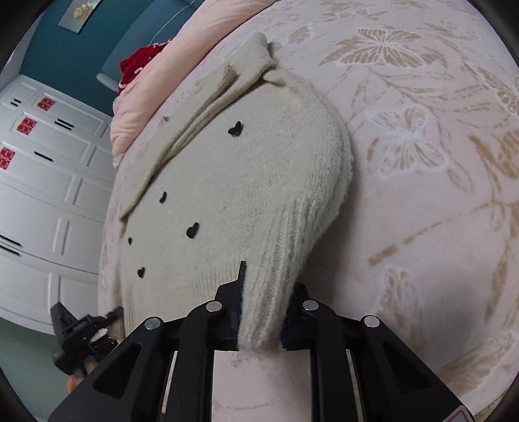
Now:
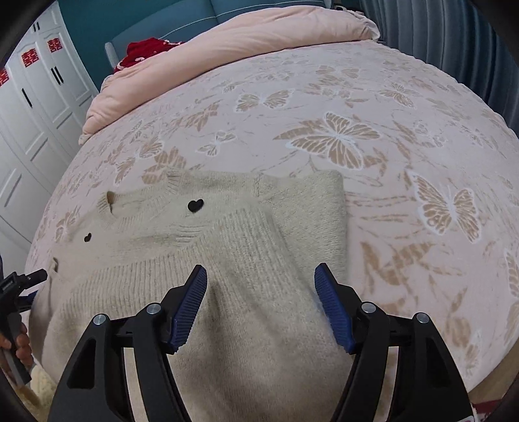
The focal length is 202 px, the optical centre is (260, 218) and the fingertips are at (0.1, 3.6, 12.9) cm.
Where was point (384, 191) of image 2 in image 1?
[458, 82]
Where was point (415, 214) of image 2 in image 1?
[496, 102]
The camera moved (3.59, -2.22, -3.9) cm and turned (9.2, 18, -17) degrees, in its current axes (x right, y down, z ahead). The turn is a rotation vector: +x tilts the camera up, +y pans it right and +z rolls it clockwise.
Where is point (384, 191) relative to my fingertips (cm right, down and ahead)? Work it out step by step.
Match in image 1: (458, 82)
Lens distortion: too large to triangulate
Depth by eye ≈ 18.2 cm
Right of the camera ≈ 13.1 cm
Down from the camera ≈ -2.9 cm
Offset = (right, down, depth) - fingertips = (13.1, -2.9, 18.2) - (0.1, 3.6, 12.9) = (13.0, -6.5, 5.3) cm
Between the fingers? no
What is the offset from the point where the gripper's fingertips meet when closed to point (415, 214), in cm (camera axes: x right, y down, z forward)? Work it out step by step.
Match in image 1: (496, 102)
Lens distortion: too large to triangulate
Depth by eye ≈ 15.8 cm
Right of the camera ≈ 15.5 cm
Down from the camera ≈ -0.3 cm
Offset = (right, down, depth) - fingertips = (15.5, -0.3, 15.8) - (0.1, 3.6, 12.9) = (15.4, -3.9, 2.9) cm
Between the fingers? no
